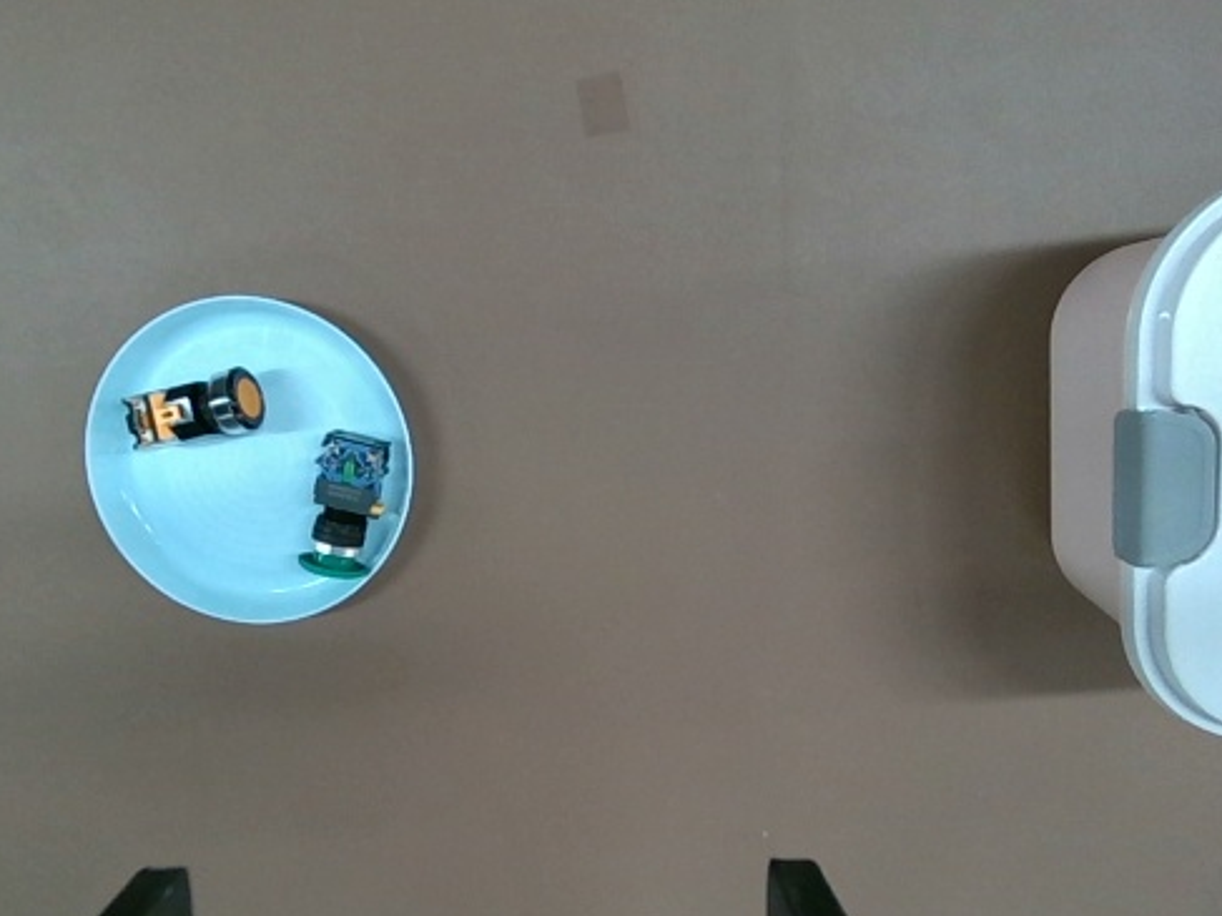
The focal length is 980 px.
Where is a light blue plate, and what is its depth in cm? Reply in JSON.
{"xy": [207, 518], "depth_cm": 56.7}
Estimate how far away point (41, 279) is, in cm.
54.4
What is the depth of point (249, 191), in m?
0.53
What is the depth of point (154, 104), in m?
0.52
